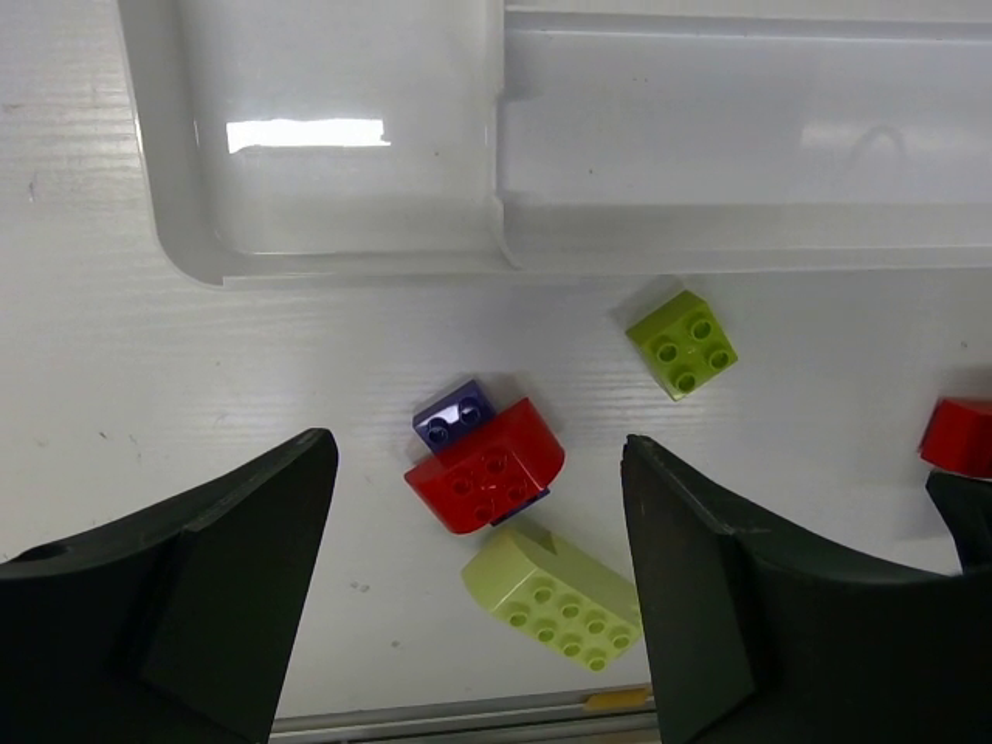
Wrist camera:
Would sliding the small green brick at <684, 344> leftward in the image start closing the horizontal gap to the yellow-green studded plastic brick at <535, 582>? yes
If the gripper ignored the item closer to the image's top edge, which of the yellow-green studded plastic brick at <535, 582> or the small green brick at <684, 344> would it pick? the yellow-green studded plastic brick
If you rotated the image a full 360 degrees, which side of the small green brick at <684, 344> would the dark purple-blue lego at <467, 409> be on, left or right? left
